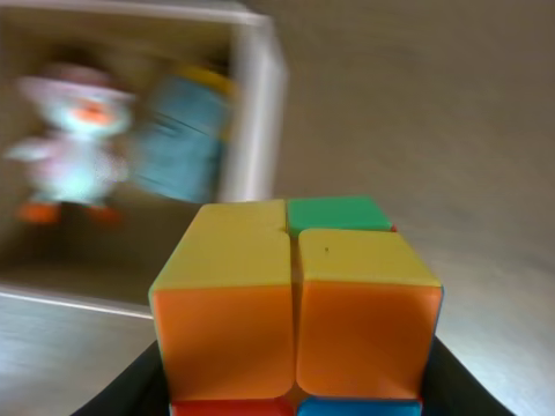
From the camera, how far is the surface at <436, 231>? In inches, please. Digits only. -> 12.0
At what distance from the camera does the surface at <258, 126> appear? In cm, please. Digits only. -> 25.5
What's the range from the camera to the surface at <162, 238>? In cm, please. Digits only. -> 33.2
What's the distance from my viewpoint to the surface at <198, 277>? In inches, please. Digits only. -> 2.7
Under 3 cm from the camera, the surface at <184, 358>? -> no
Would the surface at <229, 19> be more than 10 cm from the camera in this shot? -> yes
